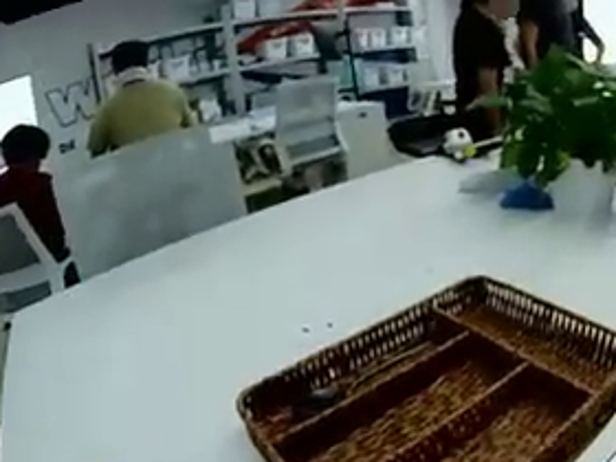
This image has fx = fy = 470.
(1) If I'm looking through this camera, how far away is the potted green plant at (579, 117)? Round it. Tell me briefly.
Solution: Roughly 0.68 m.
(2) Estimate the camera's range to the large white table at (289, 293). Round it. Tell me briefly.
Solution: Looks like 0.74 m.
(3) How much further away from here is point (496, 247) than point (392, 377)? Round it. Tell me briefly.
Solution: Roughly 0.31 m farther from the camera.
